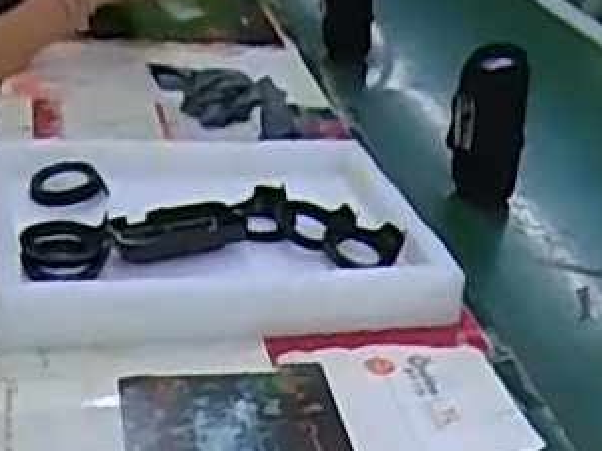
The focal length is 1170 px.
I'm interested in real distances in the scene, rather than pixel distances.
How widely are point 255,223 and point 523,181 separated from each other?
354mm

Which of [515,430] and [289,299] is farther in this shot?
[289,299]

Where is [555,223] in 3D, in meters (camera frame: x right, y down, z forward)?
(0.262, -0.002, 1.189)

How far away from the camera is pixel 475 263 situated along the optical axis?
3.899ft

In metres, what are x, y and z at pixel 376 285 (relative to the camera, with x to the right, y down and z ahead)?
(0.059, 0.046, 0.906)

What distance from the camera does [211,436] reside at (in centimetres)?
75.6

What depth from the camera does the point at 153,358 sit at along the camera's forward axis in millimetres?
854

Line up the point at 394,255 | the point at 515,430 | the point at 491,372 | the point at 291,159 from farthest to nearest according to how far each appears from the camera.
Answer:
the point at 291,159, the point at 394,255, the point at 491,372, the point at 515,430

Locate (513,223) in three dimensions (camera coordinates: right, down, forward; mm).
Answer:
(216, -2, 1176)

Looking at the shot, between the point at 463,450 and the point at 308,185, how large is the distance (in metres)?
0.37

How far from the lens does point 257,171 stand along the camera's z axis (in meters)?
1.08

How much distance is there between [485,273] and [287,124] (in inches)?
10.45

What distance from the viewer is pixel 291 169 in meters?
1.08

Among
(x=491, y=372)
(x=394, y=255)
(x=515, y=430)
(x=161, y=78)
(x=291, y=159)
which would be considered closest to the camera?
(x=515, y=430)

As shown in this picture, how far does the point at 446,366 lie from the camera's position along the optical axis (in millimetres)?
873

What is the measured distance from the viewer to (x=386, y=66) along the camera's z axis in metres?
2.86

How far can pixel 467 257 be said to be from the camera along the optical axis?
1198 millimetres

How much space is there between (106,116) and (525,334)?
0.64 m

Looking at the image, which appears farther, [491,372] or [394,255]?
[394,255]

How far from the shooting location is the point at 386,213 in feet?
3.30

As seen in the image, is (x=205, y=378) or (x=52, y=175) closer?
(x=205, y=378)

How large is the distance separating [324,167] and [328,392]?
32.9cm

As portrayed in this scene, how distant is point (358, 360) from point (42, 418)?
9.07 inches
